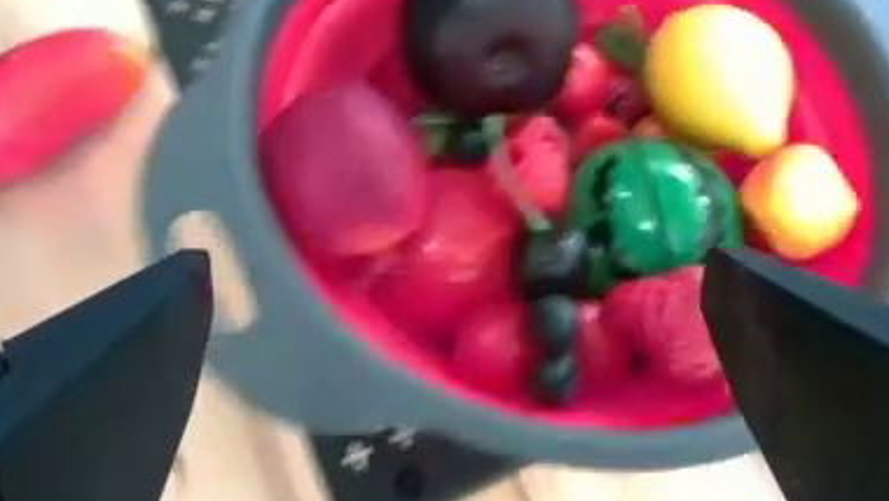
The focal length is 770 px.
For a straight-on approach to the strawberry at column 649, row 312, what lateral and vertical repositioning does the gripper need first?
0.053 m to the right; 0.050 m down
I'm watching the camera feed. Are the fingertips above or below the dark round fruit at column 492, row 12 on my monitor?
below
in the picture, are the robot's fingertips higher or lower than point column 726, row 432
higher
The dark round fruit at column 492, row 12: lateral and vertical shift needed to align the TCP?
0.014 m to the right; 0.019 m up
